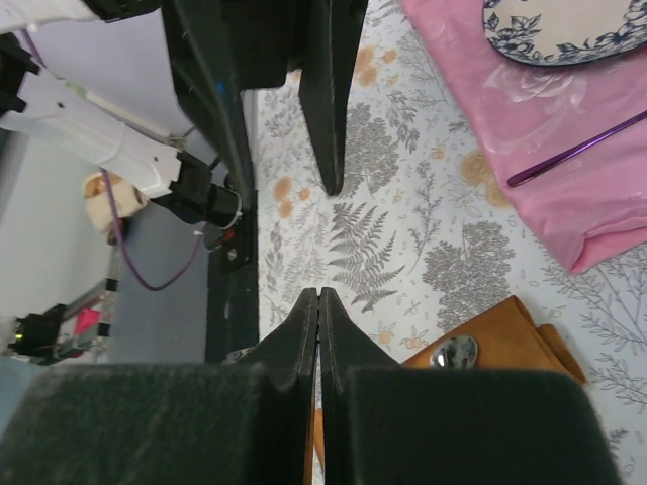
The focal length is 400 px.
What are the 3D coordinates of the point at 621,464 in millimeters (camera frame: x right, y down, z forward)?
(200, 147, 265)

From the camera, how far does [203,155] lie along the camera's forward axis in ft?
2.736

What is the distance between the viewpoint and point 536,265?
13.29 inches

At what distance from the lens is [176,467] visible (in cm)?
2.9

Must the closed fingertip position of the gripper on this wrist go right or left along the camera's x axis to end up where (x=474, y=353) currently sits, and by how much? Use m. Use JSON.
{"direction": "right", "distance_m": 0.126}

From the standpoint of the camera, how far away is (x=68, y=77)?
758 millimetres

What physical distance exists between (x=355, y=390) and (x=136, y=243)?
39.33 inches

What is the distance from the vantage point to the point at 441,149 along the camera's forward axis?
0.437m

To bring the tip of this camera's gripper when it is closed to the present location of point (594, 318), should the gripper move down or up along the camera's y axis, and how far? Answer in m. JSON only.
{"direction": "down", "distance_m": 0.035}

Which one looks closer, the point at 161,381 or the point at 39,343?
the point at 161,381

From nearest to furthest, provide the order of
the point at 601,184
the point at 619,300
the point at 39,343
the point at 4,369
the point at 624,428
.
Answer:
the point at 624,428
the point at 619,300
the point at 601,184
the point at 4,369
the point at 39,343

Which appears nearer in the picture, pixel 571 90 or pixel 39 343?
pixel 571 90

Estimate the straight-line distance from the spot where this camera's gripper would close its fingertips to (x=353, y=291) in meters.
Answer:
0.314

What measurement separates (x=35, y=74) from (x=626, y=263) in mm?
570

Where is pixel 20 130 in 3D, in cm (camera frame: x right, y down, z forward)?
(-32.2, -12.3, 41.7)

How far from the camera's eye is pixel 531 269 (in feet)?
1.112

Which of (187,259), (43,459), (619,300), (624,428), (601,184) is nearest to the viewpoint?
(43,459)

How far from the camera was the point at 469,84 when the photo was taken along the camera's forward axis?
420mm

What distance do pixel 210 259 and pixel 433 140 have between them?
42.4 centimetres

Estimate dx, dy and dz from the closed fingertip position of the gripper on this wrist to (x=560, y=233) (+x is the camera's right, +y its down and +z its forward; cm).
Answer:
(18.4, -2.9, 15.4)

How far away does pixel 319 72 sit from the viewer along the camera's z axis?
0.183m

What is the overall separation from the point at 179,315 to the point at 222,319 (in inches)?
5.32

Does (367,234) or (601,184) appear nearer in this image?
(601,184)

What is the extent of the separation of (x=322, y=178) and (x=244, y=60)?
0.075m

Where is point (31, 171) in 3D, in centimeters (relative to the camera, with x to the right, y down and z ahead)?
(-168.3, -43.6, 226.3)

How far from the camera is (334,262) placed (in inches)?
19.42

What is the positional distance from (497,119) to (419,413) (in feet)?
1.367
